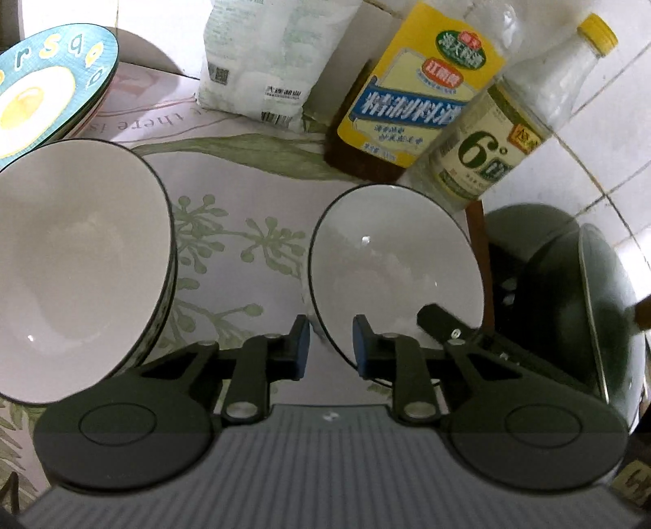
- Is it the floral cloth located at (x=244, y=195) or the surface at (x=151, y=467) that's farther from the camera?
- The floral cloth located at (x=244, y=195)
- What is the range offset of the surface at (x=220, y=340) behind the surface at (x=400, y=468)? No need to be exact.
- 12 cm
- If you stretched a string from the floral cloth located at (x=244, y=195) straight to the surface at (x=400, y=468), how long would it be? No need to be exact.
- 20 cm
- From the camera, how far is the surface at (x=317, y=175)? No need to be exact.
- 25 cm
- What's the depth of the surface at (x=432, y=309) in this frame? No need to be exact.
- 18 cm
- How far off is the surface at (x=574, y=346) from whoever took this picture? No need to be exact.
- 18 cm
